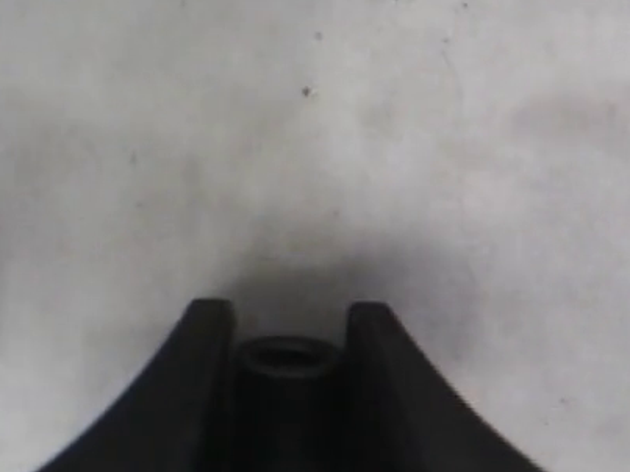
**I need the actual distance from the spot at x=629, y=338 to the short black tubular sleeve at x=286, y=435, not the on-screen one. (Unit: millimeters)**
65 millimeters

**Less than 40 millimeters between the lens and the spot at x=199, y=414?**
Nope

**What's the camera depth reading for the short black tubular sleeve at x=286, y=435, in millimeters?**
106 millimeters

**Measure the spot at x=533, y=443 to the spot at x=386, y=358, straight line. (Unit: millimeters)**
54 millimeters

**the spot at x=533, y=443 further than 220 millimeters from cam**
Nope

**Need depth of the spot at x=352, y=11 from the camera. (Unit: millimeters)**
118 millimeters

